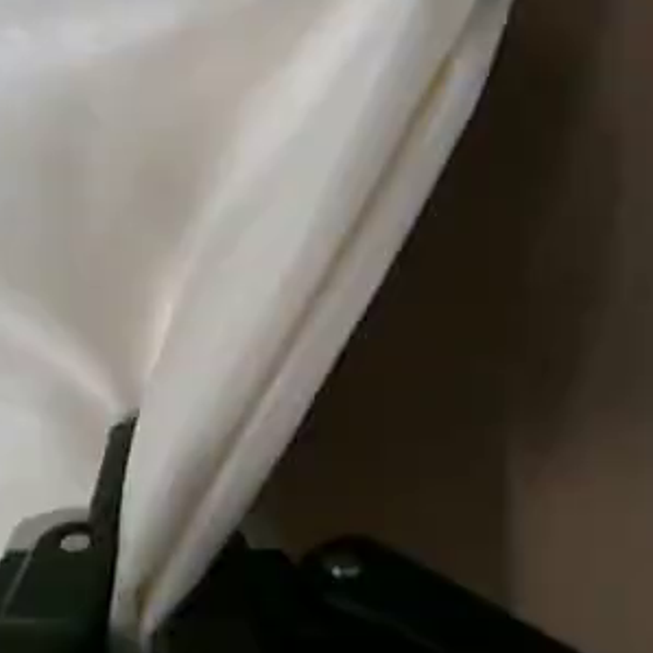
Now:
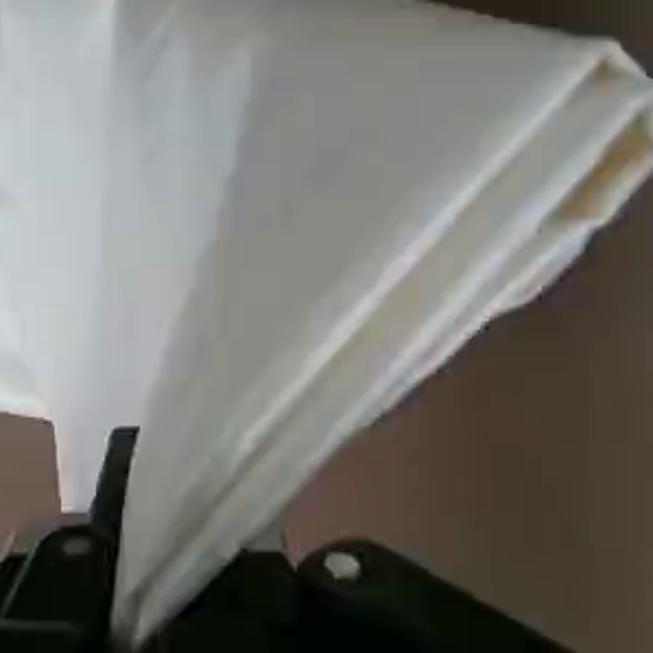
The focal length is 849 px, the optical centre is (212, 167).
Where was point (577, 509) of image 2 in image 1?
out of view
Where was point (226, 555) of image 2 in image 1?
on the gripper
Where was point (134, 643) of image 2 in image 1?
on the gripper
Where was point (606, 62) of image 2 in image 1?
moved
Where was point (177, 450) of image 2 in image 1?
moved
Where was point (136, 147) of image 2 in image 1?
out of view
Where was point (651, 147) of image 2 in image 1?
moved
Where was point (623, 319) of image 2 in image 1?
out of view
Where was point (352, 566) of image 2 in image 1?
on the gripper
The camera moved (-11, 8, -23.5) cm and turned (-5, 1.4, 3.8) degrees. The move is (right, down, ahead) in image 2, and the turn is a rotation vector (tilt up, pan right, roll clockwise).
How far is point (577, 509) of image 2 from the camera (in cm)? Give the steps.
In image 1: out of view, so can't triangulate
Estimated depth ~ 46.9 cm
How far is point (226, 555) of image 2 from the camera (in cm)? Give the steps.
In image 1: it moves with the camera, so can't triangulate
Estimated depth ~ 10.6 cm
